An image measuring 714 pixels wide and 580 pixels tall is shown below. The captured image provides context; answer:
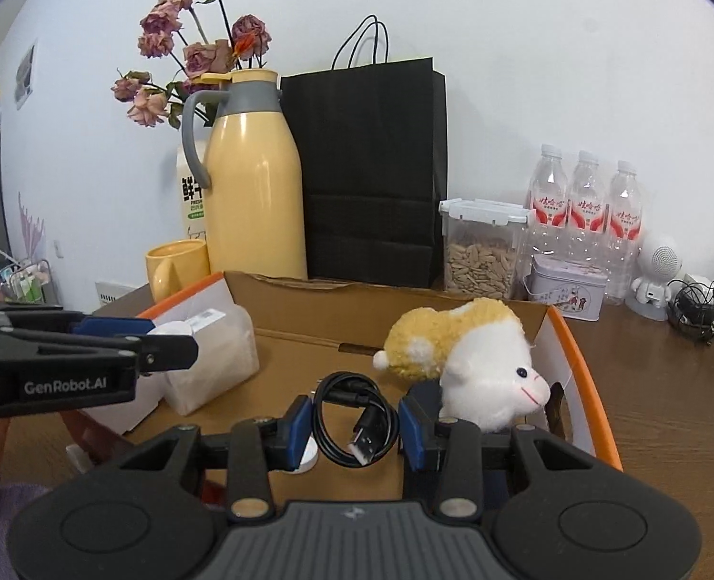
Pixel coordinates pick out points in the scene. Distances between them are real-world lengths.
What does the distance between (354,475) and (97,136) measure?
4.016ft

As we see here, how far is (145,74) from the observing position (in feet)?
1.659

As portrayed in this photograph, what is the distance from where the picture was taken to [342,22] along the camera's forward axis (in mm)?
503

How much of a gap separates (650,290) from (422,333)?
0.449 m

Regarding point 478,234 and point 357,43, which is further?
point 357,43

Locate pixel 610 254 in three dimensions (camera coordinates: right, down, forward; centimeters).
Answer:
(37.5, -6.1, 42.6)

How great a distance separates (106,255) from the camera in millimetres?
999

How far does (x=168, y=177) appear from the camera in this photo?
77.3 cm

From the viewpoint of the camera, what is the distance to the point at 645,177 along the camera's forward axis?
1.326 feet

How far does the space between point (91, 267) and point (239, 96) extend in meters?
1.100

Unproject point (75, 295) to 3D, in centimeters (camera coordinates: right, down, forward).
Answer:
(-124.6, -0.6, 120.5)

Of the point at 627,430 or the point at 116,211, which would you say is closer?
the point at 627,430

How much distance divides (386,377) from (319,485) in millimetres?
124

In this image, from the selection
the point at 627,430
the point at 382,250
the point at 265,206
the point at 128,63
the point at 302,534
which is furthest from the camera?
the point at 128,63

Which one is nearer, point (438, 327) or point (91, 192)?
point (438, 327)

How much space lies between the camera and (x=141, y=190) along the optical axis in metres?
0.830

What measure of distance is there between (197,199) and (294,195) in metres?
0.203

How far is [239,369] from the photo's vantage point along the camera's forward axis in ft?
0.909

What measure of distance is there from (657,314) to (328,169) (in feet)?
1.841

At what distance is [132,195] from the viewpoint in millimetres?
849

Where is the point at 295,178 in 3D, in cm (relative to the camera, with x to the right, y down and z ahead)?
(-8.0, -14.7, 44.2)

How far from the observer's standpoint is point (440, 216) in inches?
19.25

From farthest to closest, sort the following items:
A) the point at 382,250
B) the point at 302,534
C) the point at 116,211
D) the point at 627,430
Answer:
1. the point at 116,211
2. the point at 382,250
3. the point at 627,430
4. the point at 302,534
